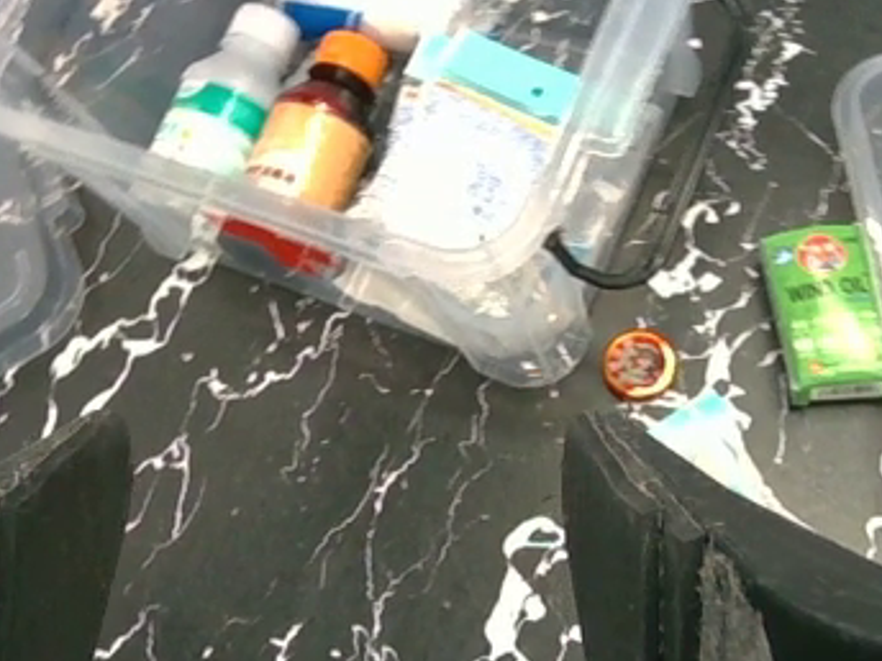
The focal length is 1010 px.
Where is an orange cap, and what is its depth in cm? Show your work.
Pixel: (342, 49)
Opposite edges: (323, 41), (386, 69)
Apparent size = sqrt((386 - 323)**2 + (69 - 41)**2) = 69 px
True size ~ 2.8 cm
Depth = focal length * true size / apparent size = 1010 * 2.8 / 69 = 41.0 cm
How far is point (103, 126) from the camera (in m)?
0.40
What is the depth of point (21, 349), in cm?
43.7
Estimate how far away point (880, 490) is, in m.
0.33
